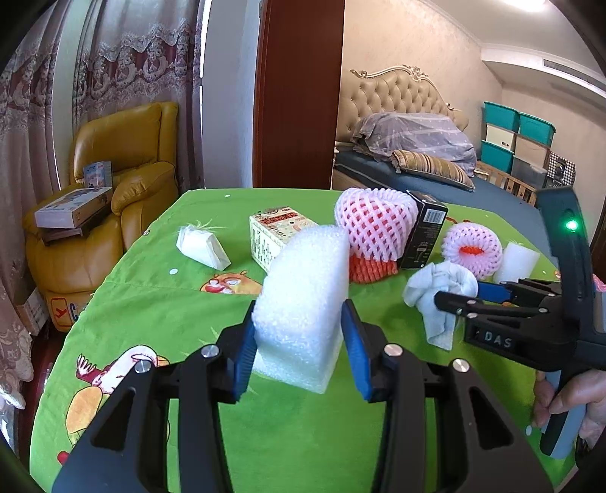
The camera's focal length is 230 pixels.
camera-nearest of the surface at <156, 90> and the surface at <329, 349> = The surface at <329, 349>
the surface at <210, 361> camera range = 2.7 in
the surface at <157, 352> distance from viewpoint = 6.0 in
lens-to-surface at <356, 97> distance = 65.3 in
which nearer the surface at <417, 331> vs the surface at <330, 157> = The surface at <417, 331>
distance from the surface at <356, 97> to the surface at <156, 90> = 63.0 in
